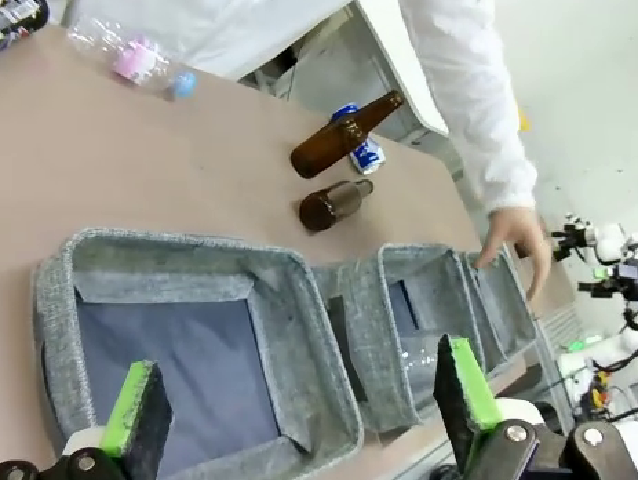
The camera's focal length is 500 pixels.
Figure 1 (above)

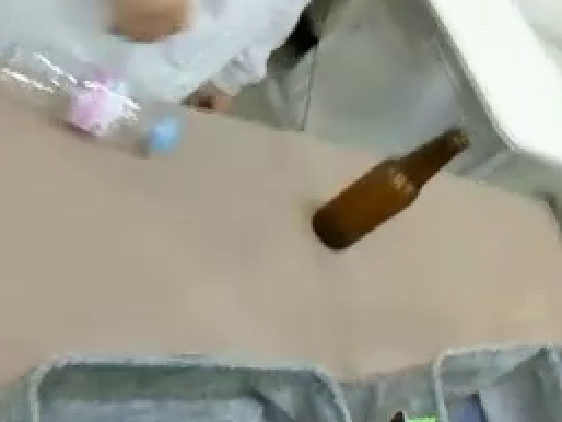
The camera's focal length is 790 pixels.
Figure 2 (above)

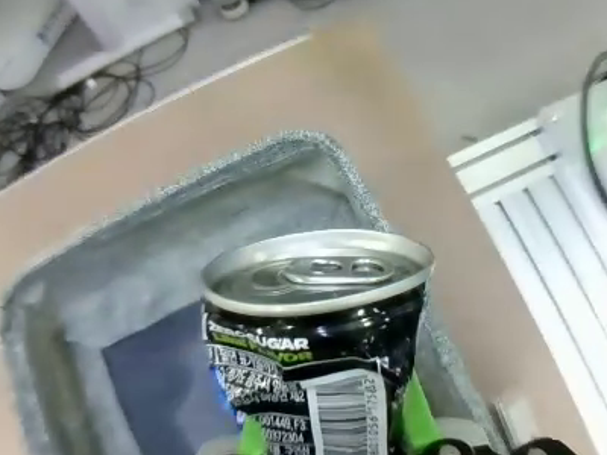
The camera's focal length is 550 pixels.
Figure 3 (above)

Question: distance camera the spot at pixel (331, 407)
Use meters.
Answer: about 0.11 m

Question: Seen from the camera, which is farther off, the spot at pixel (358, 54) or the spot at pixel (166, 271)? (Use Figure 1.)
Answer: the spot at pixel (358, 54)

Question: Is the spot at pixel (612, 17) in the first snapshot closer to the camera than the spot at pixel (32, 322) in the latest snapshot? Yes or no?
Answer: no

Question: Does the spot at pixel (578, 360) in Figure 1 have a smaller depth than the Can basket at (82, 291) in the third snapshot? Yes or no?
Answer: no

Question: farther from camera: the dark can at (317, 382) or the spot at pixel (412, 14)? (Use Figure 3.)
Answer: the spot at pixel (412, 14)

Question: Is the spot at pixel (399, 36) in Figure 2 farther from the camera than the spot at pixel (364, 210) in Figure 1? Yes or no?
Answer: yes

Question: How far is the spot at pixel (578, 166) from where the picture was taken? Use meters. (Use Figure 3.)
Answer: about 0.47 m

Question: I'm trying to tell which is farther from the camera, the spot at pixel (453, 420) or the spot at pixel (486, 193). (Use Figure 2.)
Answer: the spot at pixel (486, 193)

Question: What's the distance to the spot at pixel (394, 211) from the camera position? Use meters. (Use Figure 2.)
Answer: about 0.81 m

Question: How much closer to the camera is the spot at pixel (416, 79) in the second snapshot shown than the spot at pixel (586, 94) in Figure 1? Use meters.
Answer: 0.56 m

